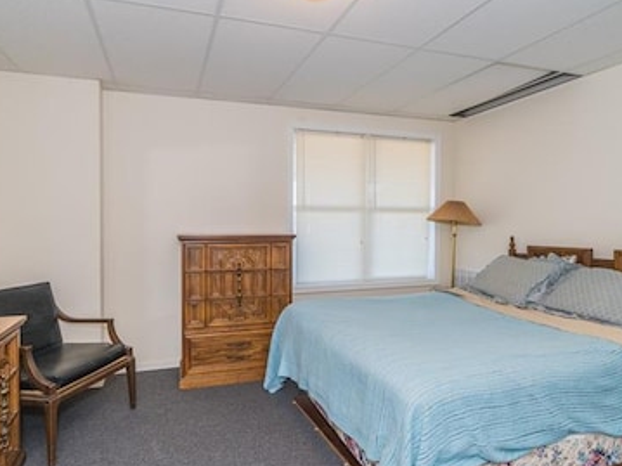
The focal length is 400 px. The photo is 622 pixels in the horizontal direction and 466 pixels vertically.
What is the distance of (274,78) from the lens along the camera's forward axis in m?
3.03

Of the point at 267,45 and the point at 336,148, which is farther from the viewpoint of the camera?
the point at 336,148

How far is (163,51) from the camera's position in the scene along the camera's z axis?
2501mm

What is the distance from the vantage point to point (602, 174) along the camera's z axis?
120 inches

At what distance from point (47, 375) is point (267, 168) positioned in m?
2.37

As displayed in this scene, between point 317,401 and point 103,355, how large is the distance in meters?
1.43

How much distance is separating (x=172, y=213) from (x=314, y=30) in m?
2.07

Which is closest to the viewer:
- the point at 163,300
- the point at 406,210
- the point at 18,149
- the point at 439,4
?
the point at 439,4

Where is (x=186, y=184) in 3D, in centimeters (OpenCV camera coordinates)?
(-115, -45, 356)

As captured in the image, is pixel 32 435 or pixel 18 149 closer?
pixel 32 435

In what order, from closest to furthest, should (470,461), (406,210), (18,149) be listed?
(470,461) → (18,149) → (406,210)

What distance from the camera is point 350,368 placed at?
2.02 m

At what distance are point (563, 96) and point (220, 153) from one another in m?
2.95

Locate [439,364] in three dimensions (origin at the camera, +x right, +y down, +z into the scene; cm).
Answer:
(56, 57, 180)

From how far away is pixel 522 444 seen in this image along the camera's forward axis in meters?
1.71

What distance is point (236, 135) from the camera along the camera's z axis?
3.68 m

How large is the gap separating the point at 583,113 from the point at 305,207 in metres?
2.43

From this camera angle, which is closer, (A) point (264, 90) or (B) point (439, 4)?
(B) point (439, 4)

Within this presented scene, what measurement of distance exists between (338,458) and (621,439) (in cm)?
138

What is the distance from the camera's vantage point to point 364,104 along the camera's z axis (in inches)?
148

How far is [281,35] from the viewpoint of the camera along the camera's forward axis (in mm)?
2311

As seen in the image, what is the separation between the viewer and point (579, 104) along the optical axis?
3.17 meters

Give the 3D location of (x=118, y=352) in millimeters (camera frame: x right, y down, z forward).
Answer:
(-1328, 811, 2714)
